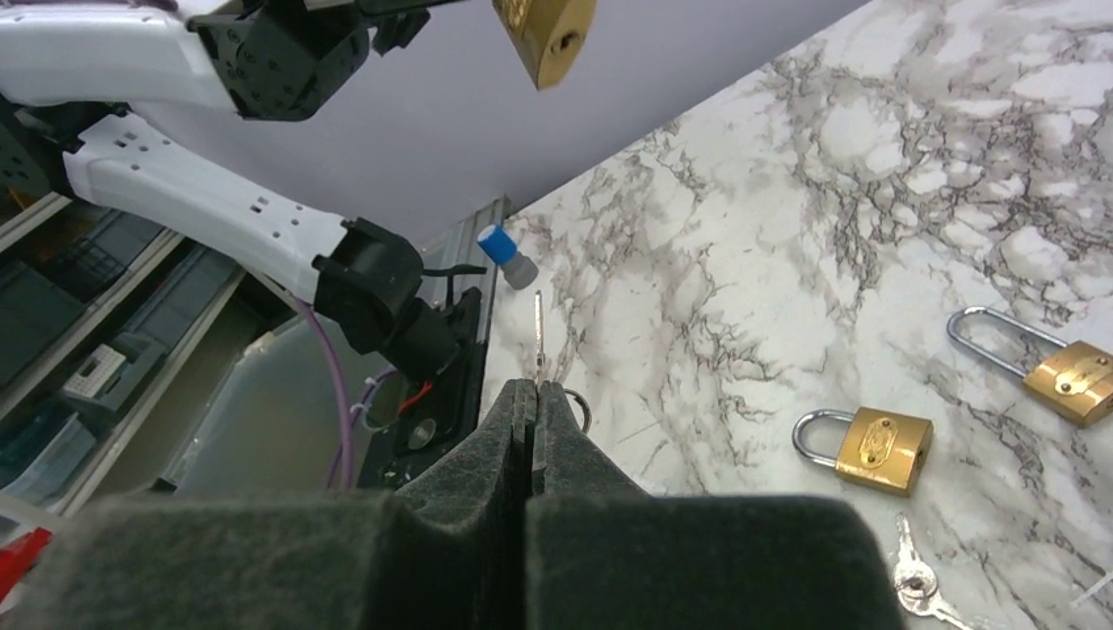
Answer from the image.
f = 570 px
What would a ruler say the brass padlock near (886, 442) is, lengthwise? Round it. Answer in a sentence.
Measured end to end, the brass padlock near (886, 442) is approximately 6 centimetres.
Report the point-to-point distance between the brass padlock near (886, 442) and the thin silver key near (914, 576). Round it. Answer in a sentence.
Measured point to point, the brass padlock near (886, 442) and the thin silver key near (914, 576) are 6 centimetres apart.
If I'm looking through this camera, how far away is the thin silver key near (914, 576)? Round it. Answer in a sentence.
The thin silver key near (914, 576) lies at roughly 22 centimetres from the camera.
